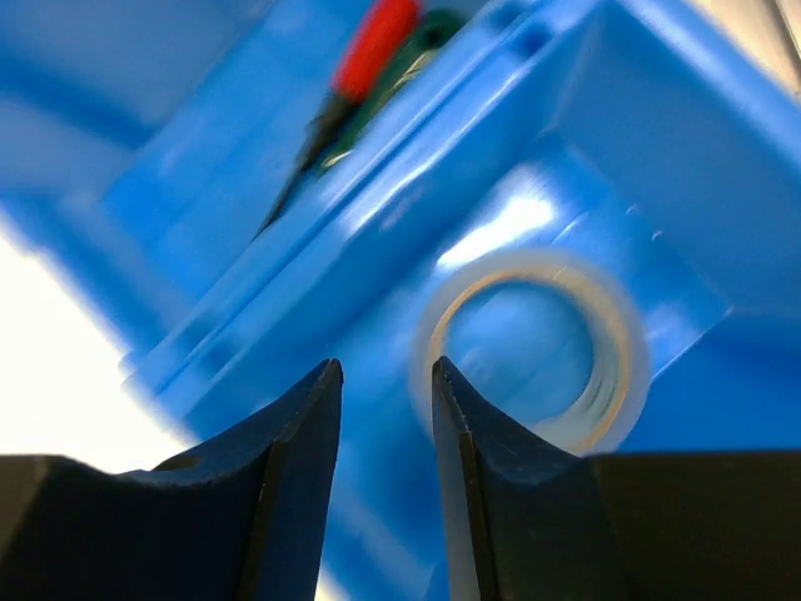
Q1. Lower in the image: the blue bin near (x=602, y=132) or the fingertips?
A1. the fingertips

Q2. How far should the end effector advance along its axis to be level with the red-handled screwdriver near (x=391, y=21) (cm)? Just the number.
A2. 18.7

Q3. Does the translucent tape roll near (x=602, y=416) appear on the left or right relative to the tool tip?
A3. right

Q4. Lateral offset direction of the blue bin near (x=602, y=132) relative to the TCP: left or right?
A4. right

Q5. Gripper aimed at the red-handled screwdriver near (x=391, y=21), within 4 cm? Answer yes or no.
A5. yes

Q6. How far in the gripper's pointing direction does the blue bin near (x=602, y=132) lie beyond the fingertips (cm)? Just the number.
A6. 11.9

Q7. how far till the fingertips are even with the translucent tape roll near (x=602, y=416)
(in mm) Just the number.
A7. 23

